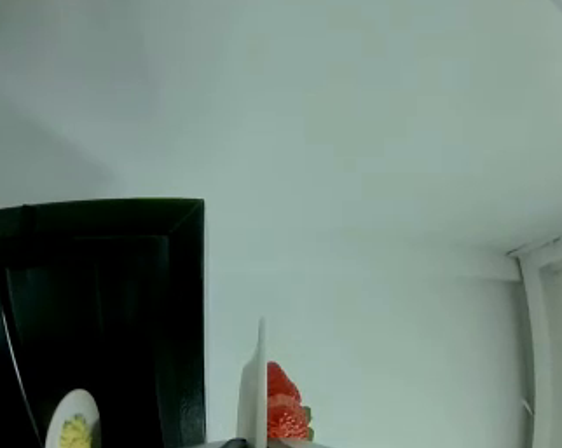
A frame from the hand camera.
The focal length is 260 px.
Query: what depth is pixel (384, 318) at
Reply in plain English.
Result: Along the camera's viewing axis, pixel (384, 318) is 1.000 m out.
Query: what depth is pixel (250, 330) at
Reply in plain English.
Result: Along the camera's viewing axis, pixel (250, 330) is 0.867 m out.
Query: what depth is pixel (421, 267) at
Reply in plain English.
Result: Along the camera's viewing axis, pixel (421, 267) is 1.116 m out.
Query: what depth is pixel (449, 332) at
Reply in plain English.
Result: Along the camera's viewing axis, pixel (449, 332) is 1.056 m out.
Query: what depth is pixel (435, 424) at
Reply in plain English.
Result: Along the camera's viewing axis, pixel (435, 424) is 0.863 m out.
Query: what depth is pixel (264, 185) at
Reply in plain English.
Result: Along the camera's viewing axis, pixel (264, 185) is 0.784 m out.
